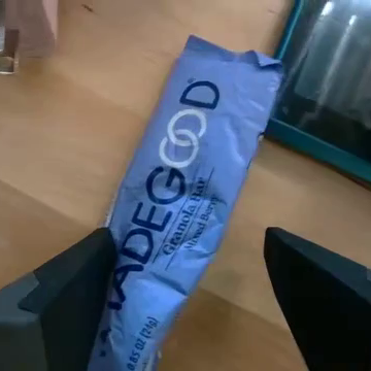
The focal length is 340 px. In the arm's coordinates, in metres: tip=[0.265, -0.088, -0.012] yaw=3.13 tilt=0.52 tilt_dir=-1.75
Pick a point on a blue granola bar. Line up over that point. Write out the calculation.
Blue granola bar: at (179, 186)
Where the gripper would land: (190, 243)
Error right in the image ≈ -0.006 m
Error up in the image ≈ 0.017 m
Image right, in the arm's axes = (cos(yaw), sin(yaw)) = (cos(3.13), sin(3.13)) = (-1.000, 0.012)
Image up, in the arm's axes = (-sin(yaw), cos(yaw)) = (-0.012, -1.000)
Move = error right × image right + error up × image up = -0.006 × (-1.000, 0.012) + 0.017 × (-0.012, -1.000) = (0.006, -0.017) m
Goal = tip + move = (0.265, -0.088) + (0.006, -0.017) = (0.271, -0.105) m
Distance to move = √(0.006² + (-0.017)²) = 0.018 m
Lined up to begin with (within 0.02 m)? 0.018 < 0.02, so yes
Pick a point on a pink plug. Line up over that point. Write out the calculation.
Pink plug: at (20, 25)
Where the gripper would land: (190, 243)
Error right in the image ≈ -0.056 m
Error up in the image ≈ 0.066 m
Image right, in the arm's axes = (cos(yaw), sin(yaw)) = (cos(3.13), sin(3.13)) = (-1.000, 0.012)
Image up, in the arm's axes = (-sin(yaw), cos(yaw)) = (-0.012, -1.000)
Move = error right × image right + error up × image up = -0.056 × (-1.000, 0.012) + 0.066 × (-0.012, -1.000) = (0.055, -0.067) m
Goal = tip + move = (0.265, -0.088) + (0.055, -0.067) = (0.320, -0.155) m
Distance to move = √(0.055² + (-0.067)²) = 0.087 m
Lined up to begin with (within 0.02 m)? 0.087 ≥ 0.02, so no
